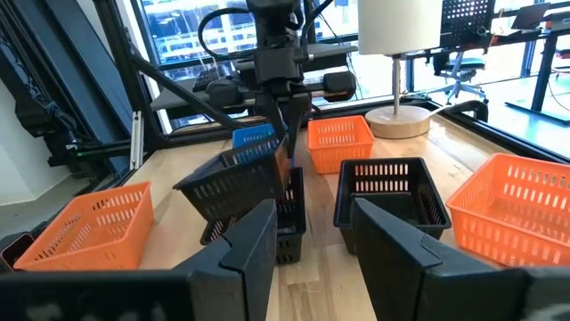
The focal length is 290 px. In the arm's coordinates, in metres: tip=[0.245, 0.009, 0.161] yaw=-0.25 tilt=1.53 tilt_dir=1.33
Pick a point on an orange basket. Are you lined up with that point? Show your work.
Orange basket: pixel (69, 243)
Where the gripper would land if it went straight down: below the picture
Error right in the picture ~ -0.326 m
Error up in the picture ~ 0.214 m
Picture right, in the arm's axes = (cos(yaw), sin(yaw)) = (cos(-0.25), sin(-0.25)) = (0.969, -0.247)
Picture up, in the arm's axes = (-sin(yaw), cos(yaw)) = (0.247, 0.969)
Move = error right * picture right + error up * picture up = -0.326 * (0.969, -0.247) + 0.214 * (0.247, 0.969) = (-0.263, 0.288) m
New position = tip + move = (0.245, 0.009) + (-0.263, 0.288) = (-0.018, 0.297) m
Length of the move = sqrt((-0.263)**2 + 0.288**2) = 0.390 m
Lined up (within 0.02 m)? 0.390 >= 0.02, so no
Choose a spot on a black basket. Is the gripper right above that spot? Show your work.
Black basket: pixel (388, 181)
Where the gripper would land if it went straight down: below the picture
Error right in the picture ~ 0.114 m
Error up in the picture ~ 0.286 m
Picture right, in the arm's axes = (cos(yaw), sin(yaw)) = (cos(-0.25), sin(-0.25)) = (0.969, -0.247)
Picture up, in the arm's axes = (-sin(yaw), cos(yaw)) = (0.247, 0.969)
Move = error right * picture right + error up * picture up = 0.114 * (0.969, -0.247) + 0.286 * (0.247, 0.969) = (0.181, 0.249) m
New position = tip + move = (0.245, 0.009) + (0.181, 0.249) = (0.426, 0.258) m
Length of the move = sqrt(0.181**2 + 0.249**2) = 0.308 m
Lined up (within 0.02 m)? 0.308 >= 0.02, so no
